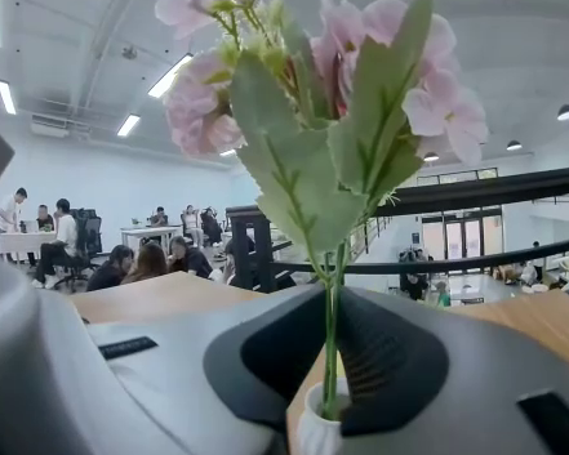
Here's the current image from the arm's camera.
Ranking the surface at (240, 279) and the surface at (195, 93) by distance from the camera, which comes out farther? That would be the surface at (240, 279).
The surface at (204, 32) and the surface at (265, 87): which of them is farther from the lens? the surface at (204, 32)
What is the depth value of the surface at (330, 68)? It's 7.7 cm away.
